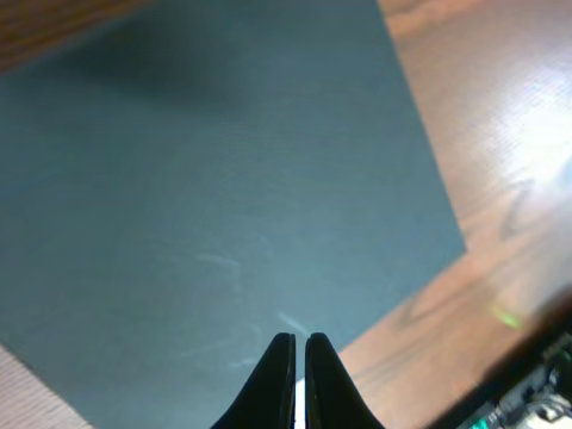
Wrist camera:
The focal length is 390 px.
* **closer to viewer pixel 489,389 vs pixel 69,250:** Pixel 69,250
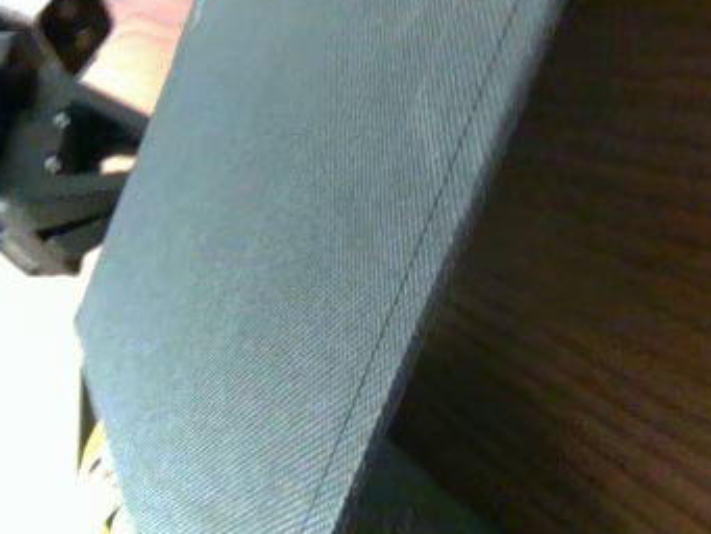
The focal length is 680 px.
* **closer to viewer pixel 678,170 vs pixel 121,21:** Pixel 678,170
